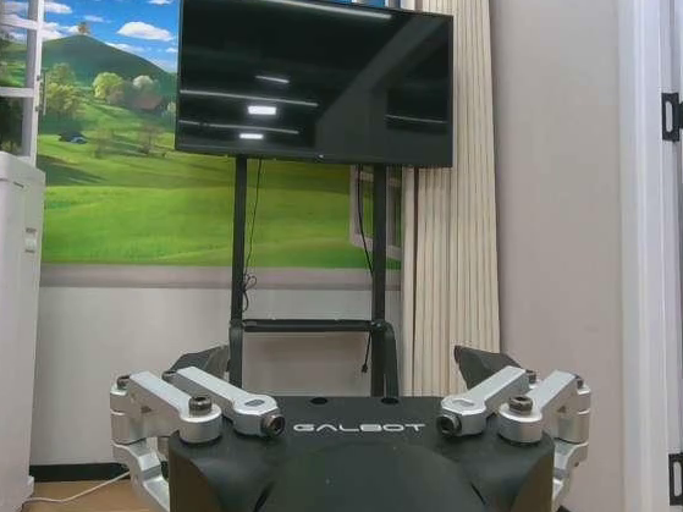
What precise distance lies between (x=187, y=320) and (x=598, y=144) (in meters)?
1.464

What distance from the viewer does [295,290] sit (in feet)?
6.014

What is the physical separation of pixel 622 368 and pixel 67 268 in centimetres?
177.1

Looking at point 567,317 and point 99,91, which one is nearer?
point 567,317

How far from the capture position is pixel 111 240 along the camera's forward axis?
1.702m

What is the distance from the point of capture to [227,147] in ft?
5.041

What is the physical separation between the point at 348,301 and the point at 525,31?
3.866 ft

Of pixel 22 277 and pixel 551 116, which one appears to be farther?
pixel 551 116

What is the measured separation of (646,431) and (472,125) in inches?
45.36

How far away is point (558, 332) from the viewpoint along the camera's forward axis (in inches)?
61.03

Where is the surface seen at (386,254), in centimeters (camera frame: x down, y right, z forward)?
(-0.4, 16.6, 179.1)

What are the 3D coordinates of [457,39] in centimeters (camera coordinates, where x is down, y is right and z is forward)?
(-83.1, 44.5, 183.6)

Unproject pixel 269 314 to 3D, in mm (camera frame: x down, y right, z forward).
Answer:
(224, -275, 1814)

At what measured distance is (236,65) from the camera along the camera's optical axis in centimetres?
154.6

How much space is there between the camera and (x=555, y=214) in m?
1.571

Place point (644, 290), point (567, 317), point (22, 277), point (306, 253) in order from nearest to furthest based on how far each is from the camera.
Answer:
point (644, 290) → point (22, 277) → point (567, 317) → point (306, 253)

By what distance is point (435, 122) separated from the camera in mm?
1708

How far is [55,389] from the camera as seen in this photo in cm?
166.3

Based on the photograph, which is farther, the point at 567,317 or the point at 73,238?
the point at 73,238

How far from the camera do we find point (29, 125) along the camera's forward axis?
64.89 inches

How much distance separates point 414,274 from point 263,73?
88.8cm

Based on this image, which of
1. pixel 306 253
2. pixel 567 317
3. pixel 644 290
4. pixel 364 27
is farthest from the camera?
pixel 306 253

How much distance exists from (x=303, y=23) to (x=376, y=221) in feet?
2.412
